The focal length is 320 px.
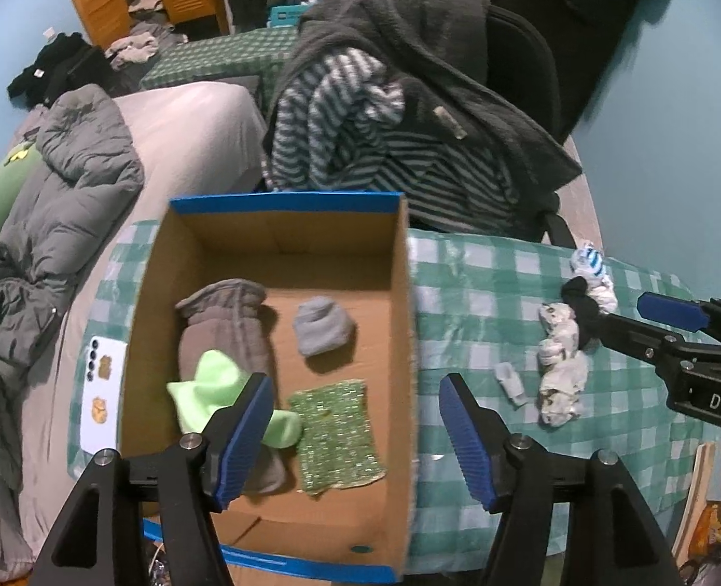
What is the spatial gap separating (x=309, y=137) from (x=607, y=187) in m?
0.831

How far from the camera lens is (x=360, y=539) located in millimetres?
227

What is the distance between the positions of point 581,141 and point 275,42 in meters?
1.390

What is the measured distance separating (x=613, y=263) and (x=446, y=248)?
276 millimetres

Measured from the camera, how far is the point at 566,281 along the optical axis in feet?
1.153

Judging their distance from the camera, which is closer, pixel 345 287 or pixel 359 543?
pixel 359 543

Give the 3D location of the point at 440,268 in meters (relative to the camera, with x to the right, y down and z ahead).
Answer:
(0.091, -0.028, 0.355)

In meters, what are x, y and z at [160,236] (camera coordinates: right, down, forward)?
(-0.185, -0.052, 0.250)

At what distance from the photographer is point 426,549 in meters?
0.244

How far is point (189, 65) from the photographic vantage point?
1126mm

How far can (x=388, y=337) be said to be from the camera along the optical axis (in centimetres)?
32.4

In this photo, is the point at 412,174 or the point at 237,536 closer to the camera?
the point at 237,536

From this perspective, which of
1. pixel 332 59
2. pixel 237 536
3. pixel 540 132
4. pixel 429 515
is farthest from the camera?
pixel 540 132

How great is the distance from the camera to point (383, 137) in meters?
0.465

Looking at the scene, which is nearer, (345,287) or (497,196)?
(345,287)

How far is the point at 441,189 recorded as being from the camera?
546 millimetres

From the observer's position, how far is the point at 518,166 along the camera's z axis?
423 millimetres

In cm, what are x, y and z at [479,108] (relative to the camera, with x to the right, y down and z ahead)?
(17.4, -26.8, 38.5)

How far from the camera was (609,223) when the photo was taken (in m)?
0.675

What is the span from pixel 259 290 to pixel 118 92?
1884 mm

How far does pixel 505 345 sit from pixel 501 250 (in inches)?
4.60

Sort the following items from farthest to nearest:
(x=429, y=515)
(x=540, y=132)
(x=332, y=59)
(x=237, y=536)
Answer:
(x=540, y=132) → (x=332, y=59) → (x=429, y=515) → (x=237, y=536)

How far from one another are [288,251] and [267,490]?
256mm
